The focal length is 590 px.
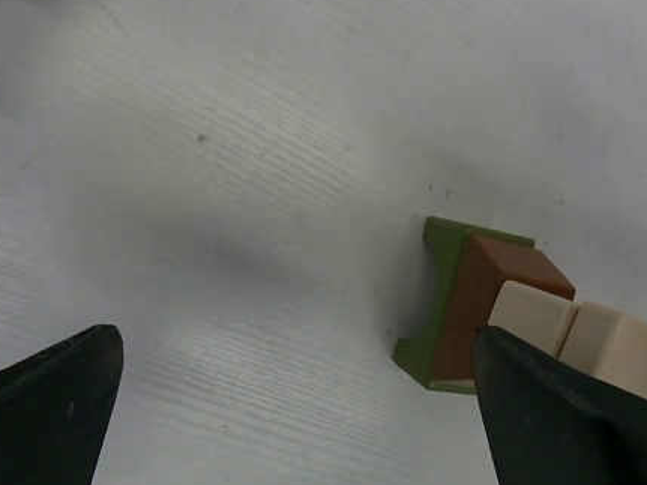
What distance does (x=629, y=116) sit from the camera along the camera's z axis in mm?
247

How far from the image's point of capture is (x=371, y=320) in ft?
0.740

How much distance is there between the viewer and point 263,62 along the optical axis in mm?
200

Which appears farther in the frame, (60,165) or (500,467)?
(60,165)

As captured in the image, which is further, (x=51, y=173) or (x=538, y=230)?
(x=538, y=230)

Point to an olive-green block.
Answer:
(448, 299)

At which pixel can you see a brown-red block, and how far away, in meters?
[532,265], 0.188 meters

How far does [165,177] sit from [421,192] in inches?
3.70

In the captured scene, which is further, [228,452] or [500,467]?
[228,452]

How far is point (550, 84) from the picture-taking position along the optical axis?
9.20 inches

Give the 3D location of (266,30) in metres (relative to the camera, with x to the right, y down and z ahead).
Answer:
(-0.019, -0.071, 0.199)

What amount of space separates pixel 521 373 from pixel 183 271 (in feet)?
0.410

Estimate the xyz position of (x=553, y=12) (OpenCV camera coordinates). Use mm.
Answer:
(89, -89, 229)

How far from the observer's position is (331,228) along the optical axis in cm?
21.5

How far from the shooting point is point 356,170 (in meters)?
0.215

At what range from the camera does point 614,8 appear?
237mm

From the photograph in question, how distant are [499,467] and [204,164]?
0.430 feet

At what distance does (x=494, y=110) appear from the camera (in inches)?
8.98

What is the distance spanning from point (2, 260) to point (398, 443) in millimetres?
163
